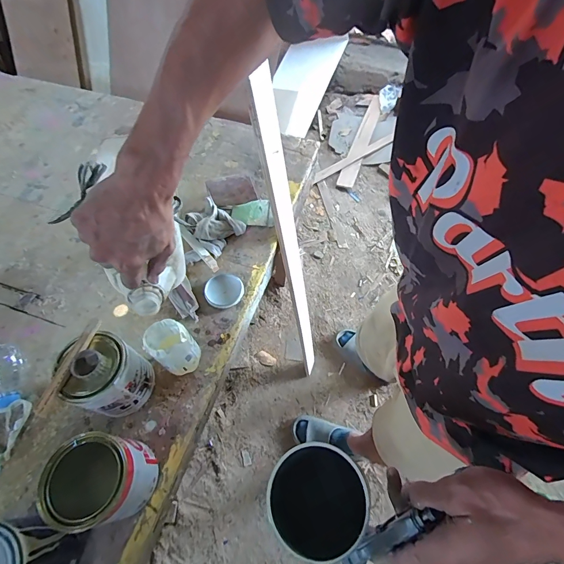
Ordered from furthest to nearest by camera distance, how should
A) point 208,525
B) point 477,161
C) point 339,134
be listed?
point 339,134 > point 208,525 > point 477,161

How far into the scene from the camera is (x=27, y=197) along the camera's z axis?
2.756 feet

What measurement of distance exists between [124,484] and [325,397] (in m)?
1.077

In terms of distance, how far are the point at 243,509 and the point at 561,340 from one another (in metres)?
1.288

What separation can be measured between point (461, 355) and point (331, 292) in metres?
1.252

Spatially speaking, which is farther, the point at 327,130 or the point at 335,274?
the point at 327,130

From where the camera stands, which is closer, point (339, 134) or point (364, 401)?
point (364, 401)

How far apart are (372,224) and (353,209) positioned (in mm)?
134

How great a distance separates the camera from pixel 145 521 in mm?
505

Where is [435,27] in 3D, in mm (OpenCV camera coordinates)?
(114, -188, 247)

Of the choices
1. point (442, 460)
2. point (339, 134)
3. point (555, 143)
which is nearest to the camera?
point (555, 143)

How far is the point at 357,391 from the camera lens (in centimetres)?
143.1

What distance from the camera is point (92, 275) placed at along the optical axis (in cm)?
71.2

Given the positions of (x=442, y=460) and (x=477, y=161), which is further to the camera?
(x=442, y=460)

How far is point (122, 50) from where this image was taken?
1.542 meters

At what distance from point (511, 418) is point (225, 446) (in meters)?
1.162

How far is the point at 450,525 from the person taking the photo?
284mm

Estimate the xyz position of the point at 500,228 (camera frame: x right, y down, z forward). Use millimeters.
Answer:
(159, -39, 243)

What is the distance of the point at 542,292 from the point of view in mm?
223

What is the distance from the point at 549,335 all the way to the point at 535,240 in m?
0.072

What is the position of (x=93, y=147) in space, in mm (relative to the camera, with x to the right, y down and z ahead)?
(-520, -371, 922)

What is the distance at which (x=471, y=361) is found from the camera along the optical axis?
1.109 feet

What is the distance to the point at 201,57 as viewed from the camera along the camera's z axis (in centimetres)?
33.0
